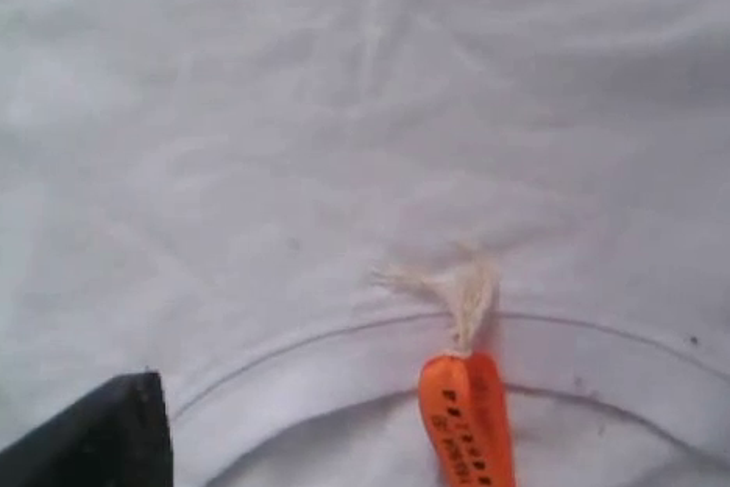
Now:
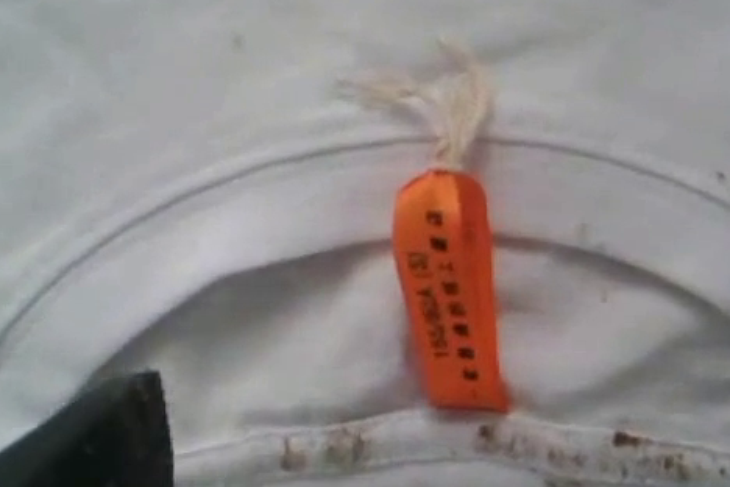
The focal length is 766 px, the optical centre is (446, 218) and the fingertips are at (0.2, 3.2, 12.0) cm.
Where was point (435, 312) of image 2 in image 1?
[458, 454]
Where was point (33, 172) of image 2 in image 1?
[150, 342]
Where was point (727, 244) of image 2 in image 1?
[699, 395]
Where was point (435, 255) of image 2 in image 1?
[452, 418]
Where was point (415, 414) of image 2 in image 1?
out of view
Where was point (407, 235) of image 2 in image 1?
[429, 403]
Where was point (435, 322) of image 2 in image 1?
[458, 460]
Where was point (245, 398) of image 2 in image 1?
out of view
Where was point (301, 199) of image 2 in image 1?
[353, 360]
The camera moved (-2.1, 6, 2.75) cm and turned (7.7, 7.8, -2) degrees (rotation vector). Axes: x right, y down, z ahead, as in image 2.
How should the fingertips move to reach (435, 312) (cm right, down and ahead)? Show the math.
Same point in image 1: (458, 454)
Lens distortion: small
Without the rotation = (458, 454) rotated by (-7.7, -7.8, 2) degrees = (340, 573)
Parallax in y = 573 - 312 = 261 px
Pixels from centre = 573 - 218 = 355 px
Depth = (focal length * move down - pixels from centre * move ahead) / parallax = (766 * 6 - 355 * 2.75) / 261 = (4596 - 976.25) / 261 = 3619.75 / 261 = 13.9 cm
Right of the camera = (x - centre x) * depth / focal length = (435 - 446) * 13.9 / 766 = -0.2 cm
Down from the camera = (y - centre y) * depth / focal length = (312 - 218) * 13.9 / 766 = 1.7 cm
From the fingertips = (right, down, depth) - fingertips = (-0.2, 1.7, 13.9) - (0.2, 3.2, 12.0) = (-0.4, -1.5, 1.9) cm
Between the fingers? no
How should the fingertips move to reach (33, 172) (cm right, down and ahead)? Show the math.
Same point in image 1: (150, 342)
Lens distortion: small
Without the rotation = (150, 342) rotated by (-7.7, -7.8, 2) degrees = (4, 450)
Parallax in y = 450 - 172 = 278 px
Pixels from centre = 450 - 218 = 232 px
Depth = (focal length * move down - pixels from centre * move ahead) / parallax = (766 * 6 - 232 * 2.75) / 278 = (4596 - 638) / 278 = 3958 / 278 = 14.2 cm
Right of the camera = (x - centre x) * depth / focal length = (33 - 446) * 14.2 / 766 = -7.7 cm
Down from the camera = (y - centre y) * depth / focal length = (172 - 218) * 14.2 / 766 = -0.9 cm
From the fingertips = (right, down, depth) - fingertips = (-7.7, -0.9, 14.2) - (0.2, 3.2, 12.0) = (-7.9, -4.1, 2.2) cm
Between the fingers? no
